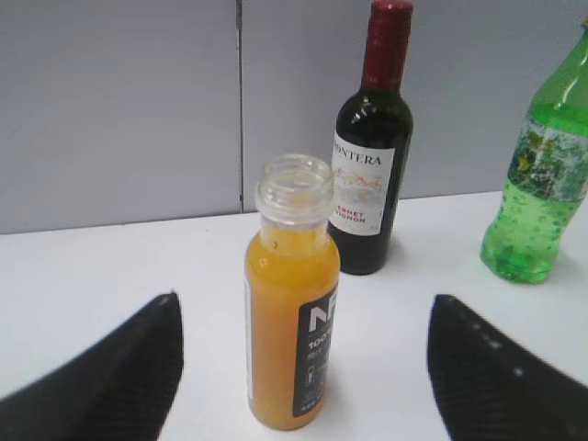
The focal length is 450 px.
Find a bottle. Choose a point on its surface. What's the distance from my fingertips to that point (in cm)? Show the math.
Where the fingertips would meet: pixel (304, 329), depth ≈ 12.0 cm
Bottle: pixel (289, 312), depth ≈ 21.4 cm
Ahead = object depth − fingertip depth = 21.4 − 12.0 = 9.4 cm
Right of the fingertips ≈ -0.5 cm
Down from the fingertips ≈ 1.7 cm
Total distance = √(ahead² + right² + down²) = √(9.4² + (-0.5)² + 1.7²) = 9.6 cm
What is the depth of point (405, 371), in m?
0.31
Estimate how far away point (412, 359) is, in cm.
32.3
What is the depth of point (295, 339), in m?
0.23
